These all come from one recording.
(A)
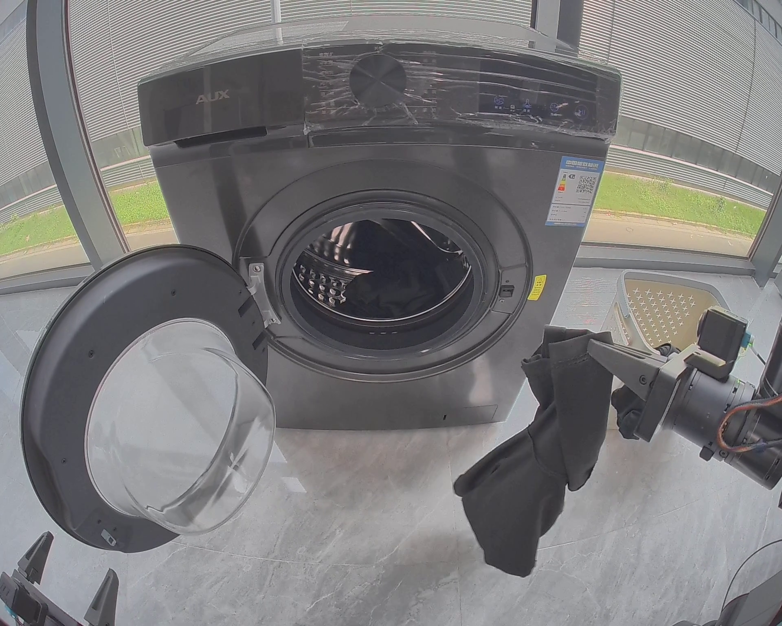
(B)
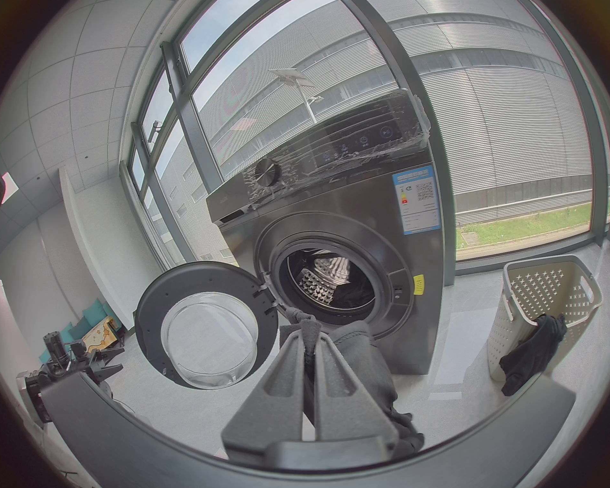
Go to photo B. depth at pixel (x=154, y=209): 236.1 centimeters
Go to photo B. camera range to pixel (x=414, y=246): 28.0 centimeters
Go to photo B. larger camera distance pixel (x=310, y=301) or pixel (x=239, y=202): pixel (x=310, y=301)
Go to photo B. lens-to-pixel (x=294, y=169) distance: 30.6 centimeters
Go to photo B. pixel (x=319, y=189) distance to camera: 30.8 centimeters
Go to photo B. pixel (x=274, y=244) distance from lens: 44.4 centimeters
